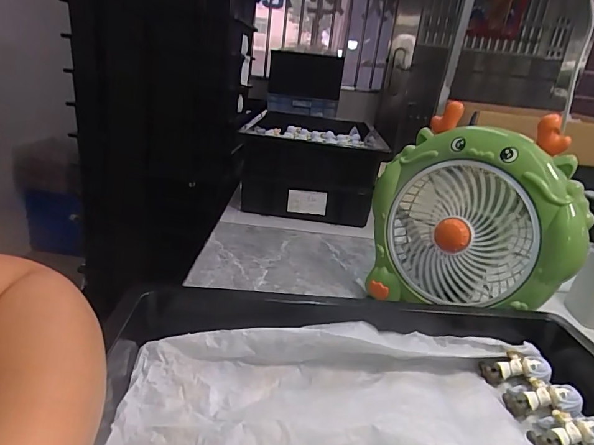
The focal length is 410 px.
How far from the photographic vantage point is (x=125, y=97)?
1.102 m

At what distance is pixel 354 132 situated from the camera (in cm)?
111.2

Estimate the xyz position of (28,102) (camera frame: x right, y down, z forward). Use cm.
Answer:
(-94.9, -42.6, 144.0)

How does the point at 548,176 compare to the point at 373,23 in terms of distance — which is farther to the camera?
the point at 373,23

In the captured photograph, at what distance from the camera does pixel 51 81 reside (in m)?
1.226

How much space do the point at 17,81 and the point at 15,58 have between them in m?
0.103

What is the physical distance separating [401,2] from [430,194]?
185.5cm

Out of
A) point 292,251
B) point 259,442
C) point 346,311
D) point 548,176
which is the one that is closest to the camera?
point 259,442

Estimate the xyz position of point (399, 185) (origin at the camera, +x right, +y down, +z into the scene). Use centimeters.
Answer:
(13.7, -5.0, 54.6)

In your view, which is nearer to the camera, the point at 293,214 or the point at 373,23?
the point at 293,214

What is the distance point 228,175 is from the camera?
1.043m

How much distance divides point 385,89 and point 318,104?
1.467 feet

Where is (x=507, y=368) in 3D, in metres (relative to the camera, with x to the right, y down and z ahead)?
(0.210, 0.145, 0.406)

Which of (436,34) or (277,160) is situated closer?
(277,160)

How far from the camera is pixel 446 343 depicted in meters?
0.410

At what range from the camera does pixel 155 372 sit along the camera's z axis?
1.165ft

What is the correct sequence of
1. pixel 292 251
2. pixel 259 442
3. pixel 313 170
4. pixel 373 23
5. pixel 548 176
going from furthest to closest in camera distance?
pixel 373 23, pixel 313 170, pixel 292 251, pixel 548 176, pixel 259 442

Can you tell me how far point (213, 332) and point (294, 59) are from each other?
1769 millimetres

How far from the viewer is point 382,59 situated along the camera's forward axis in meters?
2.303

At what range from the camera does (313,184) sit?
32.39 inches

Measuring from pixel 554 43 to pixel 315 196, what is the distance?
74.08 inches

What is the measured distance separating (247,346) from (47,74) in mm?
1221

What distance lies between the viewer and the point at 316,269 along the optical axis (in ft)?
2.220
